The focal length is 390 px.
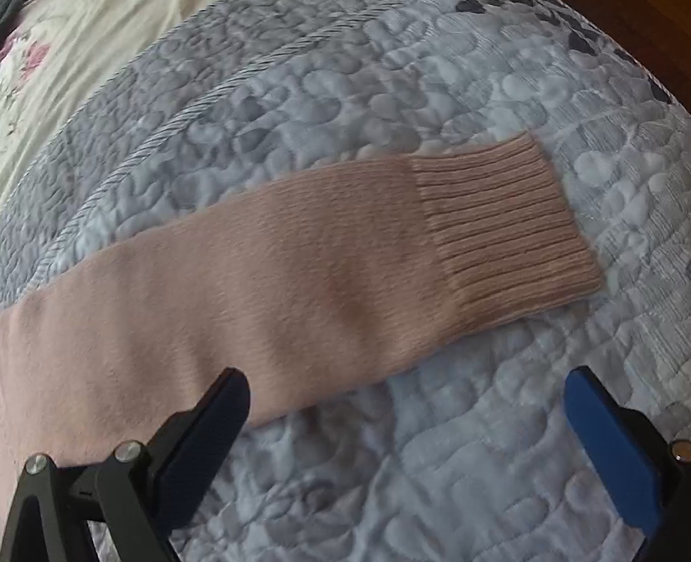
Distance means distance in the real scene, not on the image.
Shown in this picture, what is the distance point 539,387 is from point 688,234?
0.353 ft

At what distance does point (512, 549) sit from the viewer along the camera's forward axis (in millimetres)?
117

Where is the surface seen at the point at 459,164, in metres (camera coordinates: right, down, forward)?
(0.052, -0.054, 0.166)

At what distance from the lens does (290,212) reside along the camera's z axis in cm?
18.0

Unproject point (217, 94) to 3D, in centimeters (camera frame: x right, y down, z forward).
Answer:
(-8.7, -11.8, 21.8)

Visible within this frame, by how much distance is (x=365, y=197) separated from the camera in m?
0.170

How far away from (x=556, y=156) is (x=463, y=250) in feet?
0.223

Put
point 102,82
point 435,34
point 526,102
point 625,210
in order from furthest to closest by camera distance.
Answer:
1. point 102,82
2. point 435,34
3. point 526,102
4. point 625,210

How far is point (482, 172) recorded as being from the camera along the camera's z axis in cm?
16.3

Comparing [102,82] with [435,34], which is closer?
[435,34]

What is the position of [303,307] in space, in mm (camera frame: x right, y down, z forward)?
(-18, 11, 165)

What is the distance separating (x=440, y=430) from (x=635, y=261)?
0.113m

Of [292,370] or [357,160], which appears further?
[357,160]

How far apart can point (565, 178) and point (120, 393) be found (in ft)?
0.819

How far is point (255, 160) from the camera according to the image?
0.636 feet

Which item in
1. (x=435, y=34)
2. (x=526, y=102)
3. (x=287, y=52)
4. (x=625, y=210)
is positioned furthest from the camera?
(x=287, y=52)

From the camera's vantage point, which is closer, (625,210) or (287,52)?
(625,210)

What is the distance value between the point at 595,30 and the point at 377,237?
0.688ft

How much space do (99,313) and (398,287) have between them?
17.2 cm

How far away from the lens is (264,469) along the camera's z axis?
0.497ft

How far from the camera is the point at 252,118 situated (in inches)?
8.00

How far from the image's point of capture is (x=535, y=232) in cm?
15.0

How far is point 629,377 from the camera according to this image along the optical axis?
12.3cm
